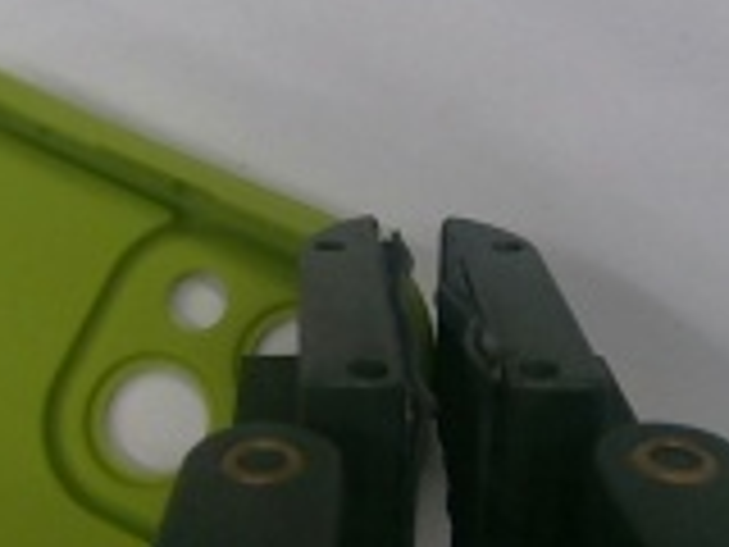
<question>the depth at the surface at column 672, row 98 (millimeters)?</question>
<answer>I'd estimate 127 millimeters.</answer>
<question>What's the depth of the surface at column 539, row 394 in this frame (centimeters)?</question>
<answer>Depth: 7.0 centimeters.</answer>
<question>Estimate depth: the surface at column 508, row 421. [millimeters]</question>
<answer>Its depth is about 70 millimeters.</answer>
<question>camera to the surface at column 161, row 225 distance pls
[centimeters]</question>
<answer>Looks like 12.2 centimeters.</answer>
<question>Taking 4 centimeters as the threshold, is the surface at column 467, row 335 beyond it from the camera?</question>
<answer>Yes</answer>
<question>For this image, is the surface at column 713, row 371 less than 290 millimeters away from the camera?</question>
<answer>Yes</answer>
